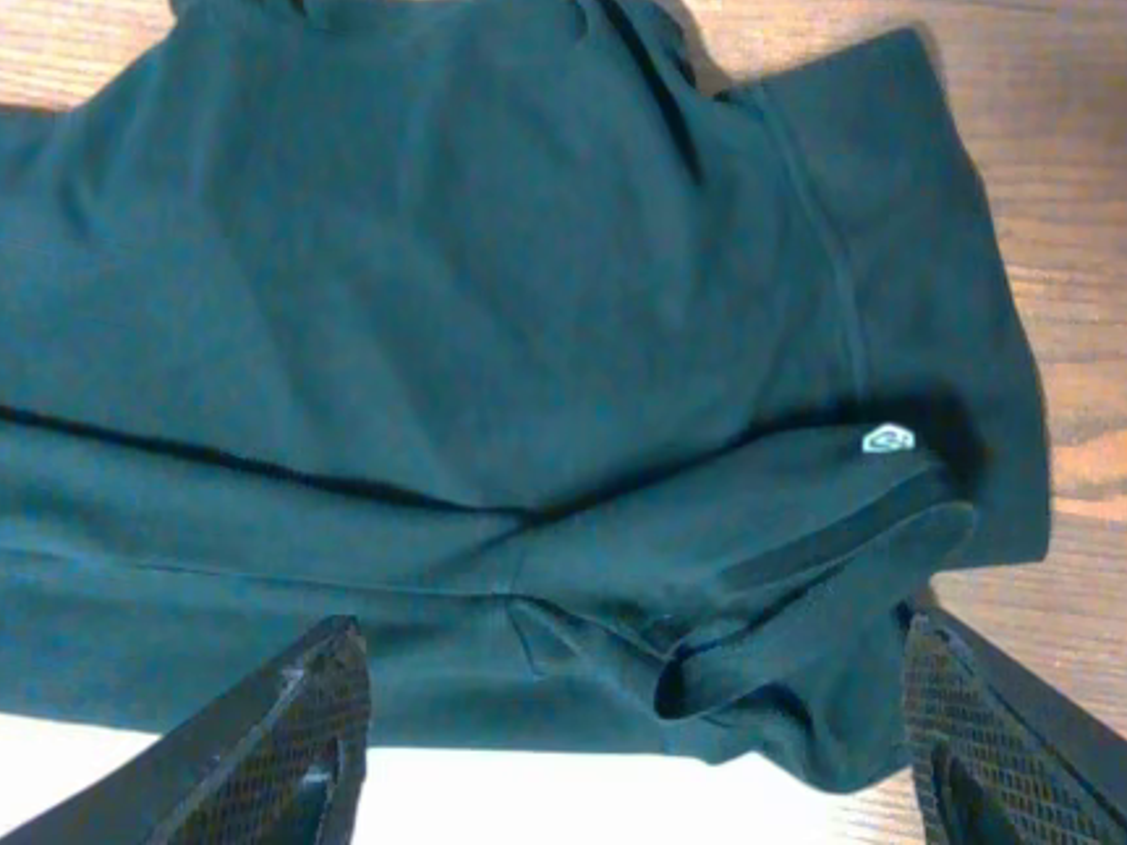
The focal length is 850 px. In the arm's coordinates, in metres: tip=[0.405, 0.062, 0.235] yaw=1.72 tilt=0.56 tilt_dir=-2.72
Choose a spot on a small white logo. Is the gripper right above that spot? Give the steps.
Small white logo: at (890, 438)
Going straight down, the gripper lands at: (728, 530)
Gap right in the image ≈ 0.057 m
Gap up in the image ≈ 0.034 m
Image right, in the arm's axes = (cos(yaw), sin(yaw)) = (cos(1.72), sin(1.72)) = (-0.149, 0.989)
Image up, in the arm's axes = (-sin(yaw), cos(yaw)) = (-0.989, -0.149)
Move = gap right * image right + gap up * image up = 0.057 * (-0.149, 0.989) + 0.034 * (-0.989, -0.149) = (-0.042, 0.051) m
Goal = tip + move = (0.405, 0.062) + (-0.042, 0.051) = (0.363, 0.113) m
Distance to move = sqrt((-0.042)^2 + 0.051^2) = 0.066 m
Lined up (within 0.02 m)? 0.066 >= 0.02, so no
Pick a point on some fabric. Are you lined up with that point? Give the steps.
Fabric: at (419, 330)
Going straight down, the gripper lands at: (728, 530)
Gap right in the image ≈ -0.129 m
Gap up in the image ≈ 0.078 m
Image right, in the arm's axes = (cos(yaw), sin(yaw)) = (cos(1.72), sin(1.72)) = (-0.149, 0.989)
Image up, in the arm's axes = (-sin(yaw), cos(yaw)) = (-0.989, -0.149)
Move = gap right * image right + gap up * image up = -0.129 * (-0.149, 0.989) + 0.078 * (-0.989, -0.149) = (-0.058, -0.139) m
Goal = tip + move = (0.405, 0.062) + (-0.058, -0.139) = (0.347, -0.077) m
Distance to move = sqrt((-0.058)^2 + (-0.139)^2) = 0.151 m
Lined up (within 0.02 m)? 0.151 >= 0.02, so no
